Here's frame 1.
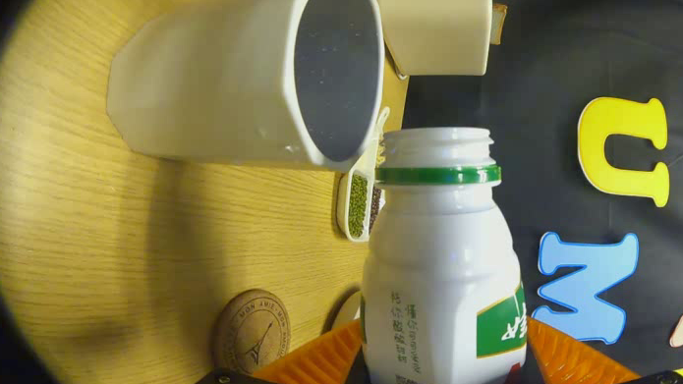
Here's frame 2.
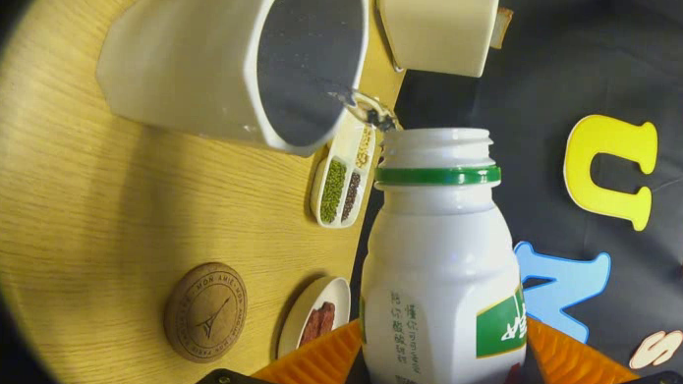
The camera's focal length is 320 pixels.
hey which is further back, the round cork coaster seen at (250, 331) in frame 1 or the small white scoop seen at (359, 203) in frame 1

the small white scoop

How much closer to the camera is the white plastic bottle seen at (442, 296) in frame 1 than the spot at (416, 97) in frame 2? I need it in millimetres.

648 mm

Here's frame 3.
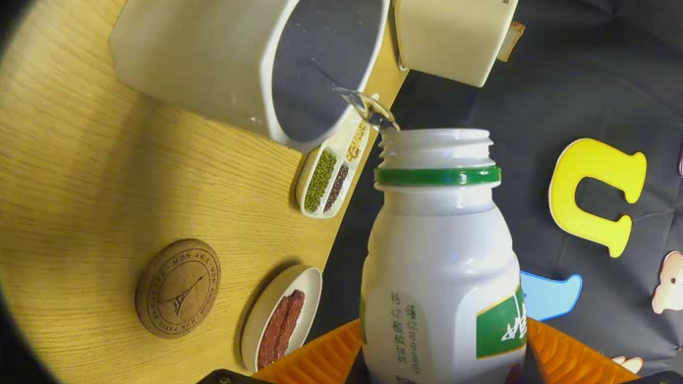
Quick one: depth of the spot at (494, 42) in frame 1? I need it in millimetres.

460 mm

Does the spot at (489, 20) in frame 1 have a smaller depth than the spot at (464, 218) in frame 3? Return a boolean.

false

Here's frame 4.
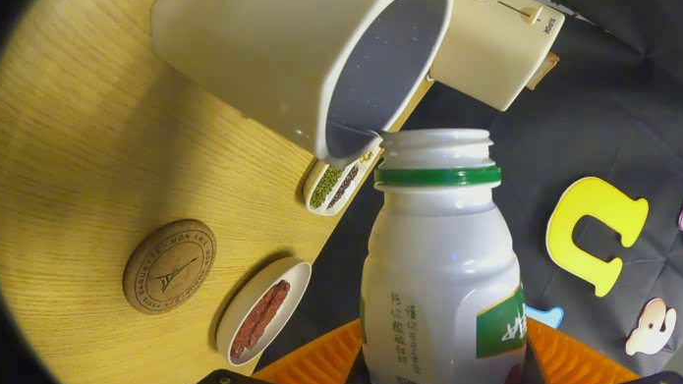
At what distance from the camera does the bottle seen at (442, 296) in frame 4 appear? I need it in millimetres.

80 mm

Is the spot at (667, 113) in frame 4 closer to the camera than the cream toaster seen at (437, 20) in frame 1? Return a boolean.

false

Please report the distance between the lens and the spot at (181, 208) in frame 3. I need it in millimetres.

209 mm

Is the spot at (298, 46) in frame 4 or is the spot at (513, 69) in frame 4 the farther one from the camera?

the spot at (513, 69) in frame 4

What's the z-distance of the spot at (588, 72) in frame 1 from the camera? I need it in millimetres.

581 mm

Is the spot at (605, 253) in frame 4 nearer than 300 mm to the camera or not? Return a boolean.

false

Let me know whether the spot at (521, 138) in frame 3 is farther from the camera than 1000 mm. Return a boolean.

false

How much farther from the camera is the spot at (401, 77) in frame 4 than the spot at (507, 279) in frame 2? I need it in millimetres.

49 mm

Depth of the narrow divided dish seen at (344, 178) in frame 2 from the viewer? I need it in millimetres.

395 mm

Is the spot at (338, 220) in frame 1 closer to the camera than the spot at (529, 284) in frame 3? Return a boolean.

true

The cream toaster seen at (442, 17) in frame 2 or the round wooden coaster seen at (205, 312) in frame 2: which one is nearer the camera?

the round wooden coaster

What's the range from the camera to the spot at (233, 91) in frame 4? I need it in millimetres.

92 mm

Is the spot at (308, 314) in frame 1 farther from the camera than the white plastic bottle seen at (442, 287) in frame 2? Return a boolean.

true

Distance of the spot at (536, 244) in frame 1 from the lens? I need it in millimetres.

616 mm

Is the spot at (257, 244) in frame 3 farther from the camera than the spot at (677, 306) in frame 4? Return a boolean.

false

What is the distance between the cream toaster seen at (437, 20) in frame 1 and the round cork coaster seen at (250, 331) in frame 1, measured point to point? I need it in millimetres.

442 mm

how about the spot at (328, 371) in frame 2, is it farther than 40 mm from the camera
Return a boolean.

true

